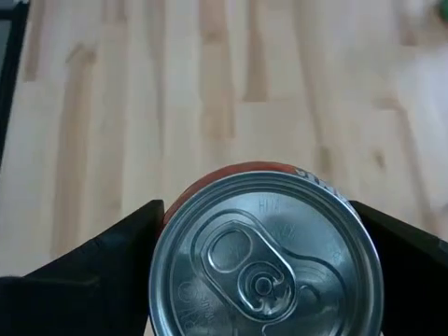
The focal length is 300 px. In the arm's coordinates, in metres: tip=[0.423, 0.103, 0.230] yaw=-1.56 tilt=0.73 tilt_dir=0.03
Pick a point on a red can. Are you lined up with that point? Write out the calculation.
Red can: at (264, 257)
Going straight down, the gripper lands at: (263, 216)
Error right in the image ≈ -0.002 m
Error up in the image ≈ -0.016 m
Image right, in the arm's axes = (cos(yaw), sin(yaw)) = (cos(-1.56), sin(-1.56)) = (0.011, -1.000)
Image up, in the arm's axes = (-sin(yaw), cos(yaw)) = (1.000, 0.011)
Move = error right × image right + error up × image up = -0.002 × (0.011, -1.000) + (-0.016) × (1.000, 0.011) = (-0.016, 0.002) m
New position = tip + move = (0.423, 0.103) + (-0.016, 0.002) = (0.407, 0.105) m
Distance to move = √((-0.016)² + 0.002²) = 0.016 m
Lined up (within 0.02 m)? 0.016 < 0.02, so yes
